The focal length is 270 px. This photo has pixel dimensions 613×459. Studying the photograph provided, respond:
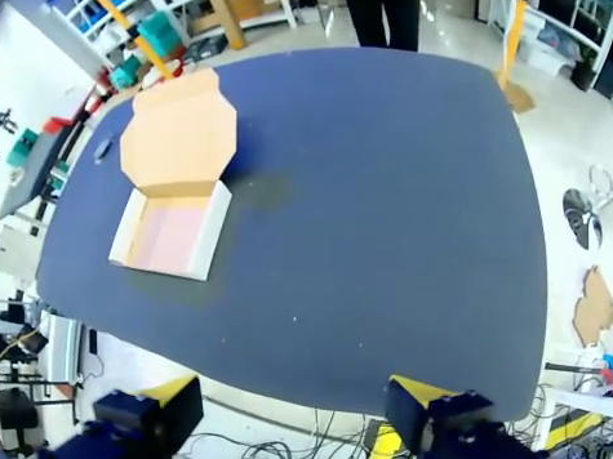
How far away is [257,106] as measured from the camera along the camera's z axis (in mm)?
495

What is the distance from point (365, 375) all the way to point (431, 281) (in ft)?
0.454

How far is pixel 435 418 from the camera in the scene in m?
0.059

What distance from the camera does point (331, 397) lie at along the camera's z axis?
0.271 meters

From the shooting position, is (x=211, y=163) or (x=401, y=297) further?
(x=211, y=163)

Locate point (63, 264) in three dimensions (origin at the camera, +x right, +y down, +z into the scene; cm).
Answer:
(-61.7, 5.7, 48.0)

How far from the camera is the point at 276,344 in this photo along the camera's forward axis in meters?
0.309

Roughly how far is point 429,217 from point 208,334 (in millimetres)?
339

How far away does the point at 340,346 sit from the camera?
0.294m

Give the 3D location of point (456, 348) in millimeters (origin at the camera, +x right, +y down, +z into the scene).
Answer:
(182, 133, 263)

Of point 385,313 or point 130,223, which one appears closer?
point 385,313

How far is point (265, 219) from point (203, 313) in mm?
160

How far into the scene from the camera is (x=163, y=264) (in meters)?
0.393

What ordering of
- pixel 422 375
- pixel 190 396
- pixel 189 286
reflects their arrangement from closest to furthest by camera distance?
1. pixel 190 396
2. pixel 422 375
3. pixel 189 286

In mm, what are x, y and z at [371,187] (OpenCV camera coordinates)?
(90, -60, 369)

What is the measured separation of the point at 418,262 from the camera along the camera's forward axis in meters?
0.315

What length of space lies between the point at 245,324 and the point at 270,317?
0.115 feet

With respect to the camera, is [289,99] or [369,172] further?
[289,99]

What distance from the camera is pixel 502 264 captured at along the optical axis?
0.289m

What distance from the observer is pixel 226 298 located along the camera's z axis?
34.8 centimetres

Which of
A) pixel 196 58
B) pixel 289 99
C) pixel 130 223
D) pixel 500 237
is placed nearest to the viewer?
pixel 500 237

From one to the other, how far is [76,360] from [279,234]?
1821 millimetres

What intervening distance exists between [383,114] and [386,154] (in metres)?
0.092
